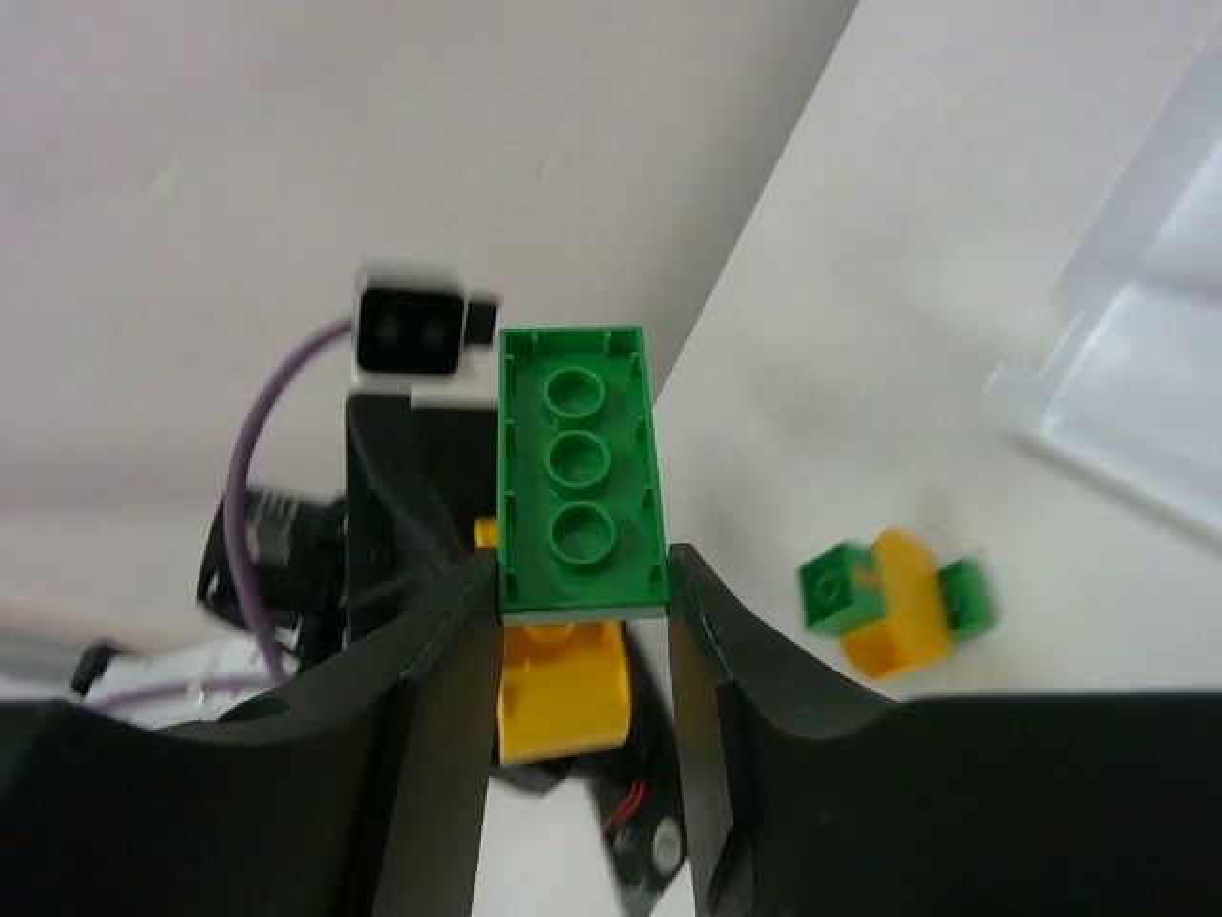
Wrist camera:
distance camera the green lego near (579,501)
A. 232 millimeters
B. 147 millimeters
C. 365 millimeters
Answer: B
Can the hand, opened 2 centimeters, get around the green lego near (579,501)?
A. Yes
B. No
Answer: B
